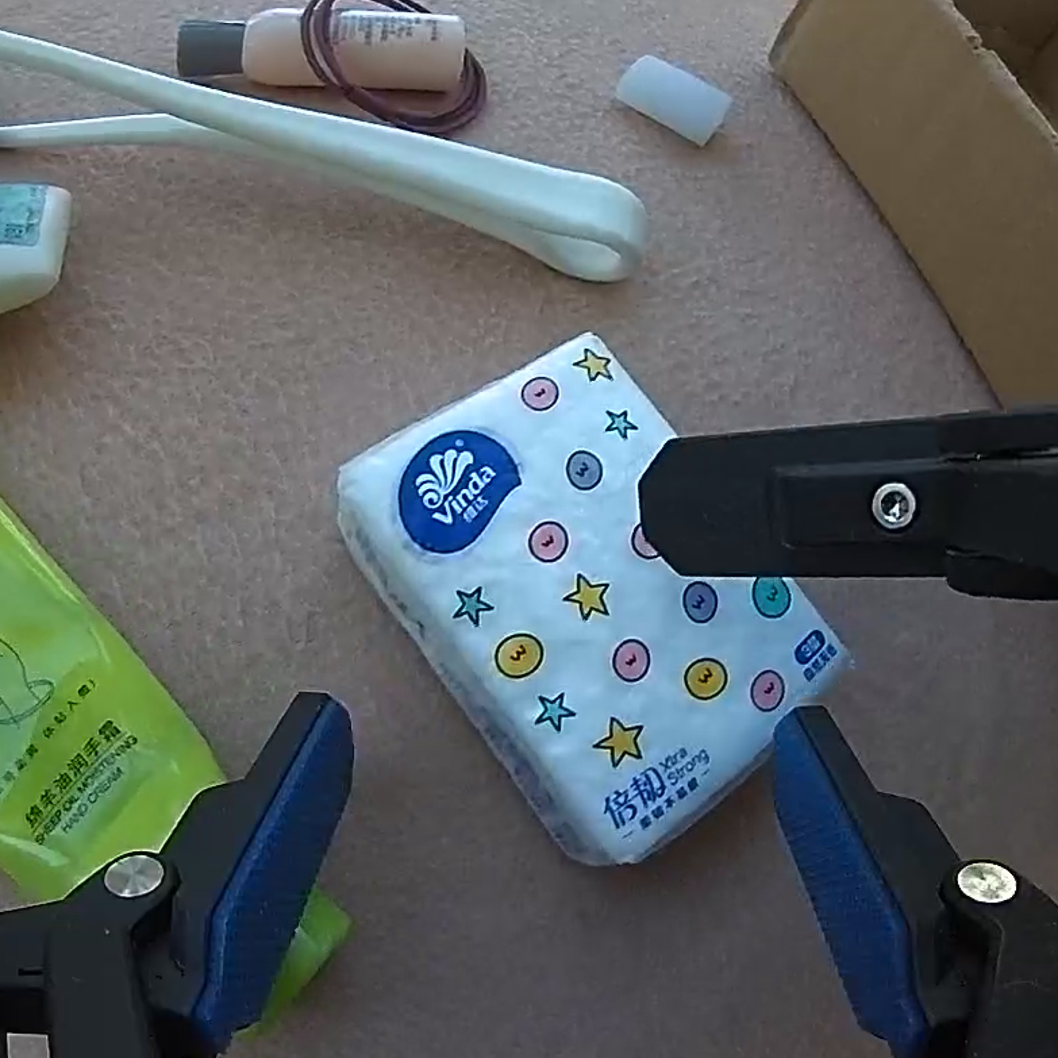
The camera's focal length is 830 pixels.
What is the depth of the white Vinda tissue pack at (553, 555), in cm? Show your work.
Real size ~ 7.5 cm
Endpoints: (439, 409), (735, 788)
Size in the image = sqrt((735 - 439)**2 + (788 - 409)**2) = 481 px
Distance = focal length * real size / size in the image = 830 * 7.5 / 481 = 12.9 cm
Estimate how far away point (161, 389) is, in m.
0.147
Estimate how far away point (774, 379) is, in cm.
18.9
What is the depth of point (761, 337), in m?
0.193
